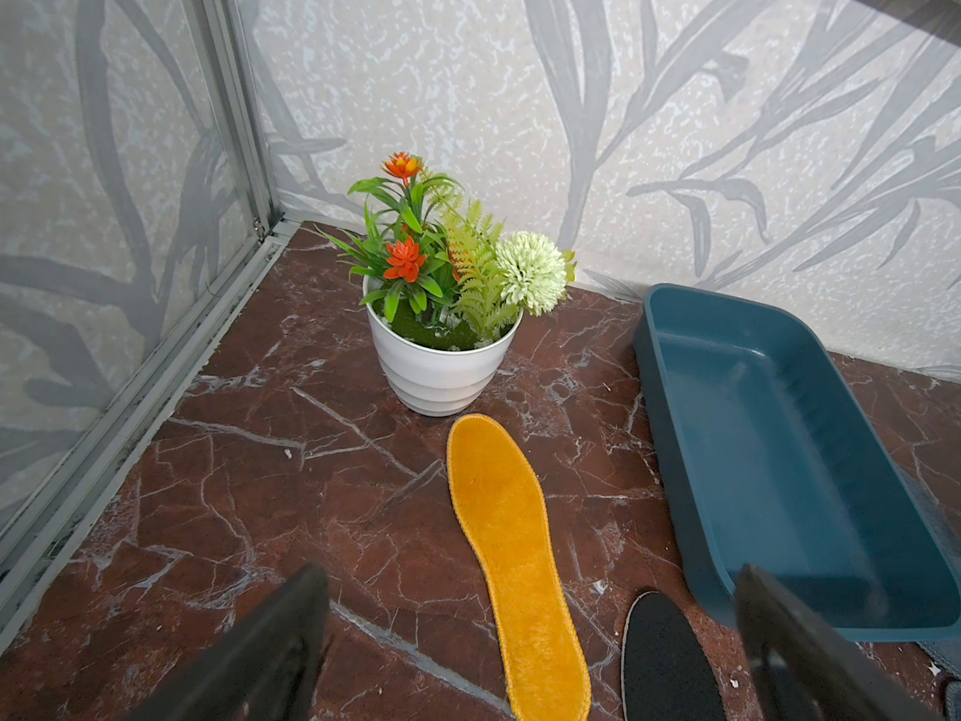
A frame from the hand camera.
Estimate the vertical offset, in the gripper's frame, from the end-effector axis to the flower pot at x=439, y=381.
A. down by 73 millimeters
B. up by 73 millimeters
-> A.
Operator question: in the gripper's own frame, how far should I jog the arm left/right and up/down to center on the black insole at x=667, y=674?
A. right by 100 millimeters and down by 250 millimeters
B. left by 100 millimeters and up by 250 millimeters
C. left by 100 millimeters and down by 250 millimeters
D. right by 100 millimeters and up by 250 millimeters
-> A.
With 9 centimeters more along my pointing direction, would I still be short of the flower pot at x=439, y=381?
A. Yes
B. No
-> A.
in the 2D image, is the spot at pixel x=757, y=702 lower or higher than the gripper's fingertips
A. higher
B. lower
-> B.
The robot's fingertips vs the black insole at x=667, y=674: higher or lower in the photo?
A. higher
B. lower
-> A.
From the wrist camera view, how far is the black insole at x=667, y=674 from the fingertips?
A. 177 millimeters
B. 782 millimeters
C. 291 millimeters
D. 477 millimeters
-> C.
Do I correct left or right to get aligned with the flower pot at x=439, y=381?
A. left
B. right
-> A.
